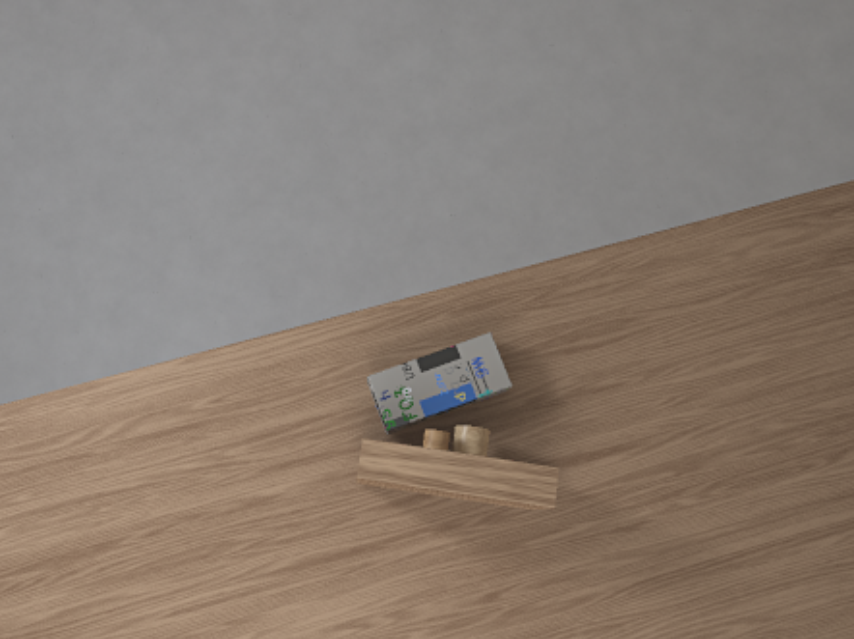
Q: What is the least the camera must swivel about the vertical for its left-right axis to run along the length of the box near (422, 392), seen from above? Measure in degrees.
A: Roughly 21°
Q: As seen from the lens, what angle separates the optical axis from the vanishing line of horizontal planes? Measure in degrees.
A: Roughly 76°
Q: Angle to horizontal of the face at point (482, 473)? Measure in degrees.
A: Roughly 0°
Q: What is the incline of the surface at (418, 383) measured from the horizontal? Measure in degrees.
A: Roughly 0°
